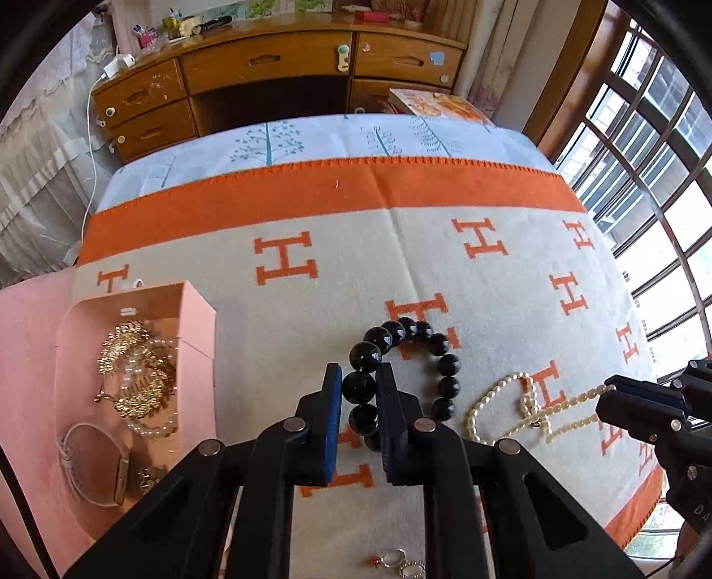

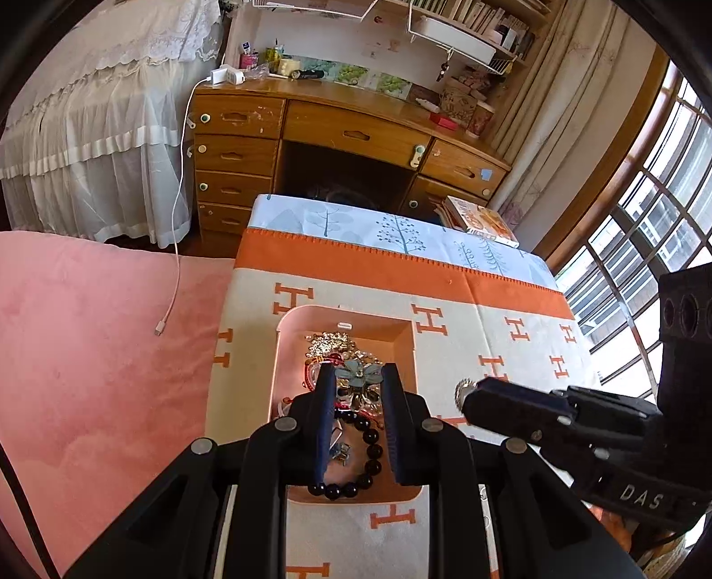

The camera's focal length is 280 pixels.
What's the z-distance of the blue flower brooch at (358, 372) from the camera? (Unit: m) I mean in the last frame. ~0.13 m
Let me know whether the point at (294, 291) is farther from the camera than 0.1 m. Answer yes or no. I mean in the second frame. yes
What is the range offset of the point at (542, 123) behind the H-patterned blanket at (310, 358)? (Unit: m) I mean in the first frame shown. ~0.38 m
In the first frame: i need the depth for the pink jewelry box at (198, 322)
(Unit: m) ~0.15 m
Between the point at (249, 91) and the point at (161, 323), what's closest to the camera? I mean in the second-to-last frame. the point at (161, 323)
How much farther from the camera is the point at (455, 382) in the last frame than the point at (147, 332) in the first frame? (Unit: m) 0.14 m
